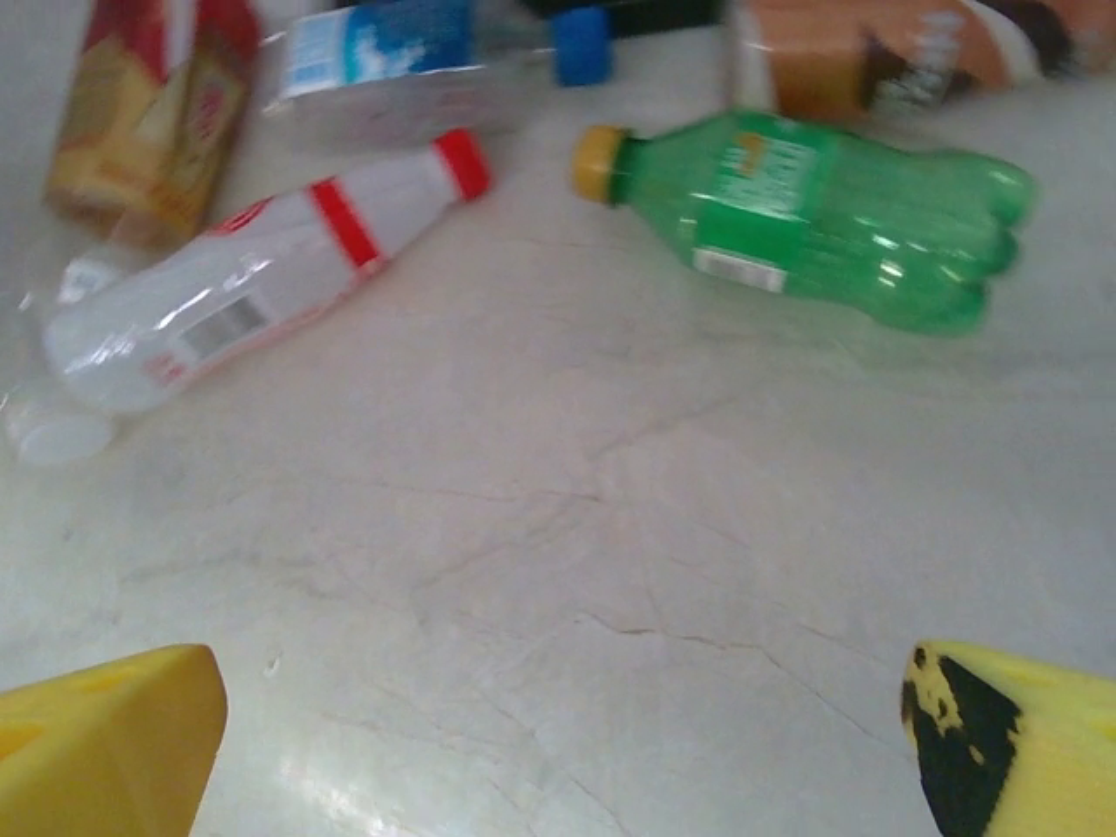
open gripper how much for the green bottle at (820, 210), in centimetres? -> 6 cm
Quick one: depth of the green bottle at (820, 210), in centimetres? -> About 23 cm.
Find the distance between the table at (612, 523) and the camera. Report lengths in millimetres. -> I'd estimate 276 mm.
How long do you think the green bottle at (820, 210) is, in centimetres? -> 16 cm or so.
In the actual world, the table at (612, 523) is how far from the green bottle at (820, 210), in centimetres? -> It comes to 14 cm.
